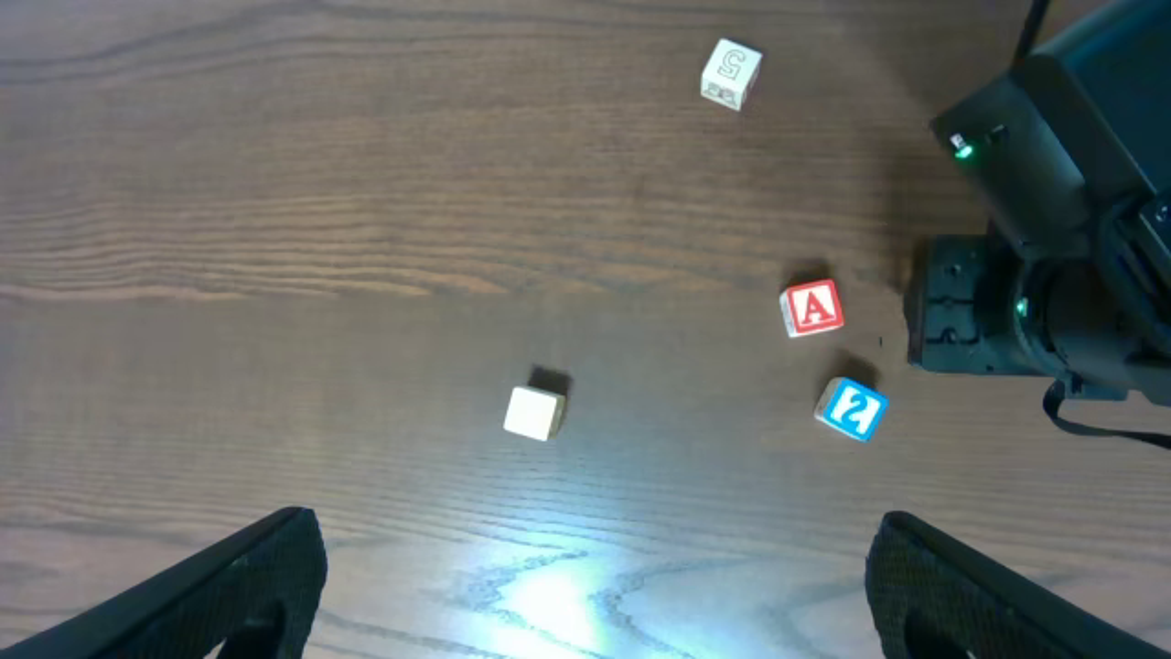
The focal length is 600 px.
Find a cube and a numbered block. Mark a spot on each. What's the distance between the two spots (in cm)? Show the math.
Cube: pixel (734, 64), depth ≈ 39.2 cm
Numbered block: pixel (811, 308), depth ≈ 37.3 cm
Difference in the image plane ≈ 16.8 cm
Depth difference = 39.2 − 37.3 = 1.9 cm
Distance = √(difference in the image plane² + depth difference²) = √(16.8² + 1.9²) = 16.9 cm
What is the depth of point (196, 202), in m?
0.489
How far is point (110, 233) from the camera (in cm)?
50.1
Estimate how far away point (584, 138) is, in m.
0.438
